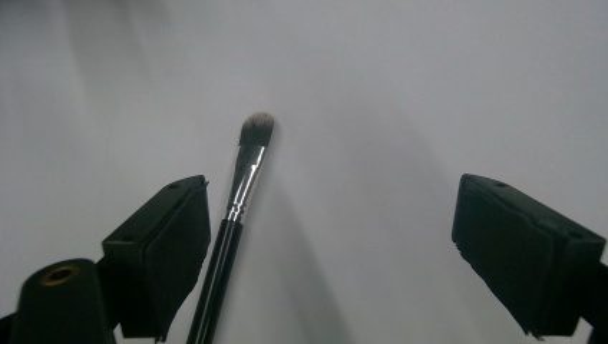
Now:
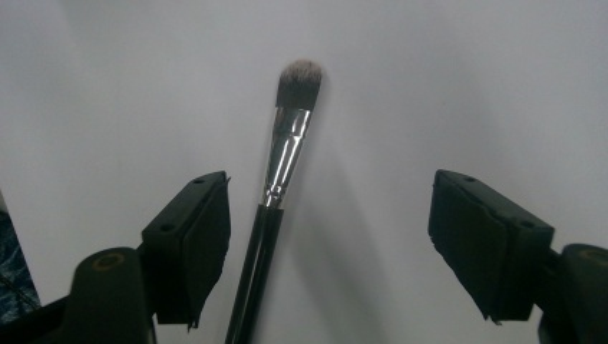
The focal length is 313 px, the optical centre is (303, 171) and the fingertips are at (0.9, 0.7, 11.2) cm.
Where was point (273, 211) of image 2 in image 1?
[234, 225]
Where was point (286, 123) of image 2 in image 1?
[245, 156]
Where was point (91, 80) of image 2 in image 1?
[87, 128]
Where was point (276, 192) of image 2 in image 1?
[236, 209]
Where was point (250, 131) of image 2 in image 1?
[216, 164]
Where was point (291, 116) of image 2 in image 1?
[250, 151]
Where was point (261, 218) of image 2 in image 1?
[223, 232]
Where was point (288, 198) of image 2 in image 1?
[247, 215]
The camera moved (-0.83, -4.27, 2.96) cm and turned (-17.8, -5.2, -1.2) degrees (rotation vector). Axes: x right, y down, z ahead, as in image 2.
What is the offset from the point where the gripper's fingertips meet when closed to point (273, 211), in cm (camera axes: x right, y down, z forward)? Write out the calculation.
In image 1: (234, 225)
Lens distortion: small
With the camera's turn undone = (234, 225) rotated by (17.8, 5.2, 1.2) degrees = (264, 126)
Disparity in y = 126 - 211 = -85 px
Pixels from centre = 126 - 171 = -45 px
Depth = (focal length × move down - pixels from centre × move ahead) / disparity = (313 × (-4.27) - (-45) × 2.96) / (-85) = (-1336.51 - (-133.2)) / (-85) = -1203.31 / (-85) = 14.2 cm
Right of the camera = (x - centre x) × depth / focal length = (273 - 303) × 14.2 / 313 = -1.4 cm
Down from the camera = (y - centre y) × depth / focal length = (211 - 171) × 14.2 / 313 = 1.8 cm
Offset = (right, down, depth) - fingertips = (-1.4, 1.8, 14.2) - (0.9, 0.7, 11.2) = (-2.3, 1.1, 3.0) cm
Between the fingers? no
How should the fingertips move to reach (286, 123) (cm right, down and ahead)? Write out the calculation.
In image 1: (245, 156)
Lens distortion: small
With the camera's turn undone = (245, 156) rotated by (17.8, 5.2, 1.2) degrees = (273, 54)
Disparity in y = 54 - 123 = -69 px
Pixels from centre = 54 - 171 = -117 px
Depth = (focal length × move down - pixels from centre × move ahead) / disparity = (313 × (-4.27) - (-117) × 2.96) / (-69) = (-1336.51 - (-346.32)) / (-69) = -990.19 / (-69) = 14.4 cm
Right of the camera = (x - centre x) × depth / focal length = (286 - 303) × 14.4 / 313 = -0.8 cm
Down from the camera = (y - centre y) × depth / focal length = (123 - 171) × 14.4 / 313 = -2.2 cm
Offset = (right, down, depth) - fingertips = (-0.8, -2.2, 14.4) - (0.9, 0.7, 11.2) = (-1.7, -2.9, 3.2) cm
Between the fingers? no
